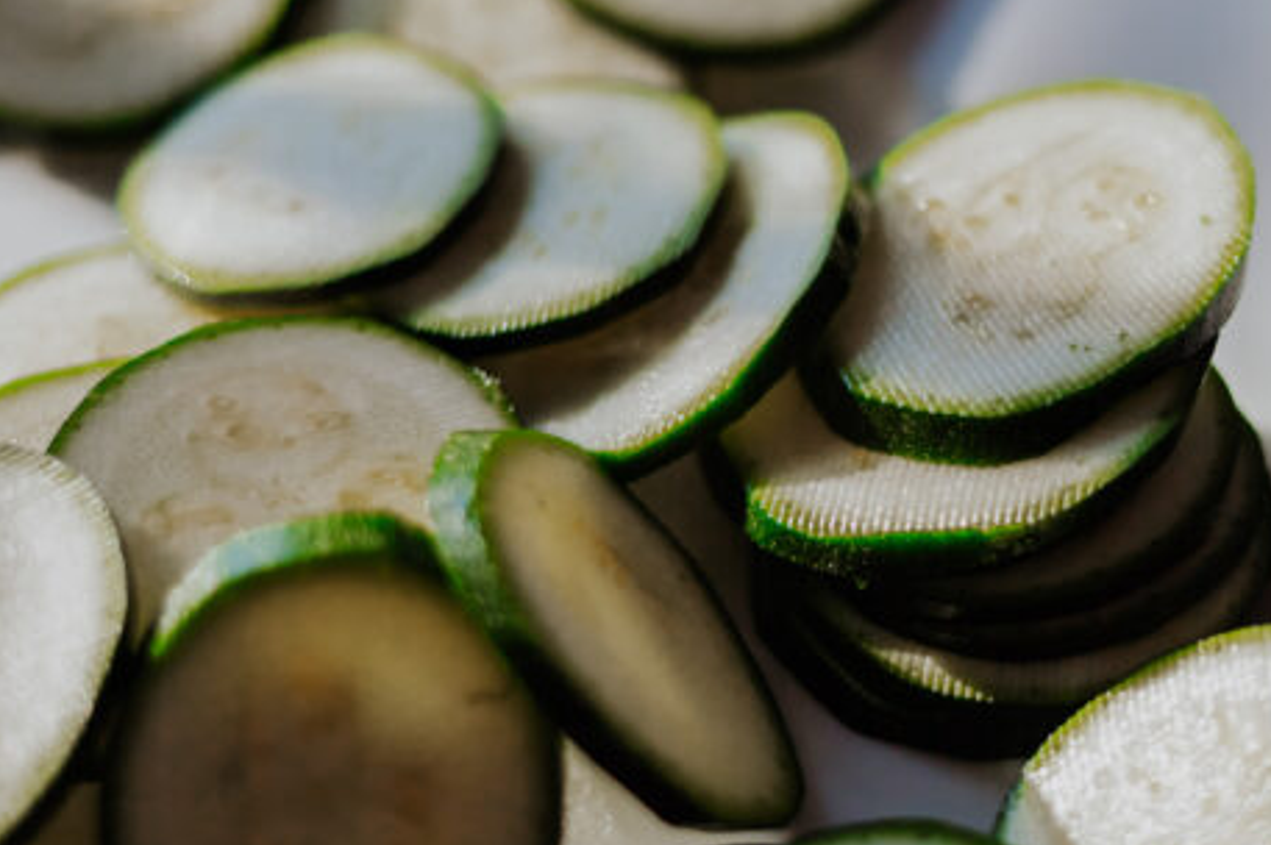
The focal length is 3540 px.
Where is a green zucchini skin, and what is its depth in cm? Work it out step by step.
Location: (540, 654)
Edges: (440, 448), (763, 821)
Size in the image = sqrt((763 - 440)**2 + (821 - 448)**2) = 493 px
Actual size ~ 4.2 cm
Depth = focal length * actual size / size in the image = 3540 * 4.2 / 493 = 30.2 cm
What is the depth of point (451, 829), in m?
0.297
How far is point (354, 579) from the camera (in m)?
0.297
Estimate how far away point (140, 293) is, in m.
0.354
